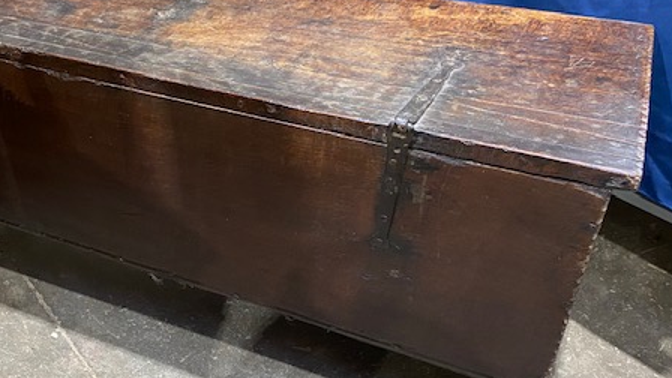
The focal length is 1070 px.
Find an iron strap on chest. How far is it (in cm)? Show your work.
Pixel: (407, 143)
Endpoints: (372, 243), (449, 50)
Size in the image = sqrt((449 - 372)^2 + (243 - 50)^2) = 208 px
Physical size: about 26.2 cm
Distance from the camera = focal length * physical size / size in the image = 1070 * 26.2 / 208 = 134.8 cm
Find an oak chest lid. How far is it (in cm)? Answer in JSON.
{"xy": [279, 51], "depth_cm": 148.5}
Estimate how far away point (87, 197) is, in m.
1.619
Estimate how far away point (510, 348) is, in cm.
139.7
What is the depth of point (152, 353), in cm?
171.6
